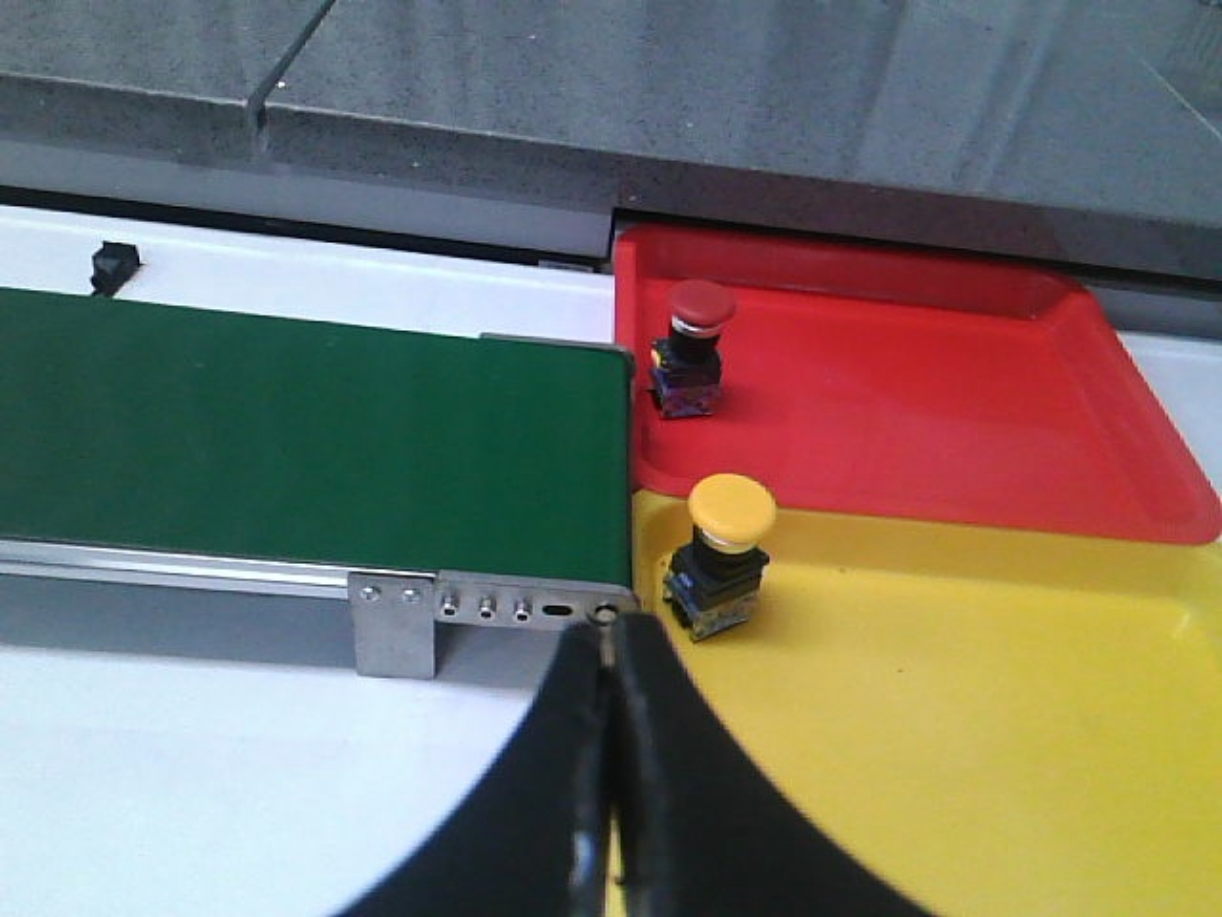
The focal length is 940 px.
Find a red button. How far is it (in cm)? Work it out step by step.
Pixel: (701, 304)
Opposite edges: (669, 303), (734, 303)
Span in pixels = 734 - 669 = 65 px
True span: about 3.5 cm
Depth = focal length * true span / span in pixels = 940 * 3.5 / 65 = 50.6 cm
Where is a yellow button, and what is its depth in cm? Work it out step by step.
Pixel: (732, 507)
Opposite edges: (704, 480), (761, 537)
Span in pixels = sqrt((761 - 704)^2 + (537 - 480)^2) = 81 px
True span: about 3.6 cm
Depth = focal length * true span / span in pixels = 940 * 3.6 / 81 = 41.8 cm
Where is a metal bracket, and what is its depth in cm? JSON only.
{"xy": [396, 606], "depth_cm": 37.3}
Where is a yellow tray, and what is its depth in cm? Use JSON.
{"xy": [986, 705], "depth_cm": 42.7}
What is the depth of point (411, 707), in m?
0.400
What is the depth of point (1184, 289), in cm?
65.0
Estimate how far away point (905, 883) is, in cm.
36.5
